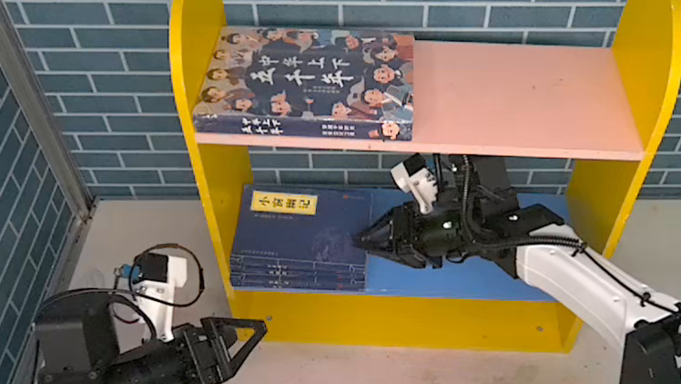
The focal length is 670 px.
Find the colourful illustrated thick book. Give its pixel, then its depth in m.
(279, 82), 0.757 m
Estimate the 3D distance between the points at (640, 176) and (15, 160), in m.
0.94
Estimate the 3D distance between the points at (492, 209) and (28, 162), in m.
0.80
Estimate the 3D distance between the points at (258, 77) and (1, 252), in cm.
54.5
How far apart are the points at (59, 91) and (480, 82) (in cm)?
72.4
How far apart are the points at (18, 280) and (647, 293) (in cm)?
94.5
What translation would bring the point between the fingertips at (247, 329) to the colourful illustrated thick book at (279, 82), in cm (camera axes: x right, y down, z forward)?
3.6, -27.9, -0.3
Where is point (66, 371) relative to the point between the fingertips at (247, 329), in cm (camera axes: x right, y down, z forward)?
-12.2, 1.8, -17.9
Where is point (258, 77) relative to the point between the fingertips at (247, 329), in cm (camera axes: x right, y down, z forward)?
1.2, -28.6, 0.1
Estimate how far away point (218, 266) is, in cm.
91.2
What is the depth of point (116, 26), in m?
1.02
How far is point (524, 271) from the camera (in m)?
0.73
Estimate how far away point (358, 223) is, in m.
0.96
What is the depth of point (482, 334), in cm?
104.8
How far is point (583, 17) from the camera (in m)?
1.00
